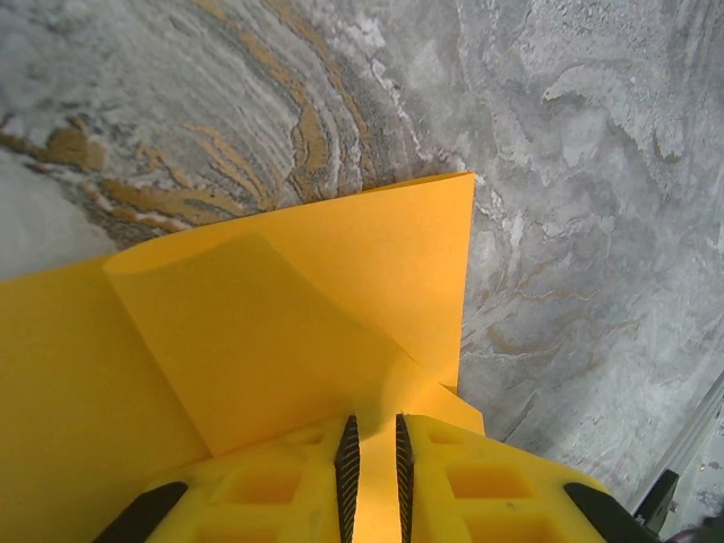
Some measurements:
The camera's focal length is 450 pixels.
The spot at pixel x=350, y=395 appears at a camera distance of 8.8 cm.
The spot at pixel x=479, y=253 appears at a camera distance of 10.7 cm.
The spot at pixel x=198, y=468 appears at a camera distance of 6.6 cm.
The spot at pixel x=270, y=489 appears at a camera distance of 6.9 cm.
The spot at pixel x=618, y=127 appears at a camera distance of 13.8 cm.
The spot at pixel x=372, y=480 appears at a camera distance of 10.1 cm.
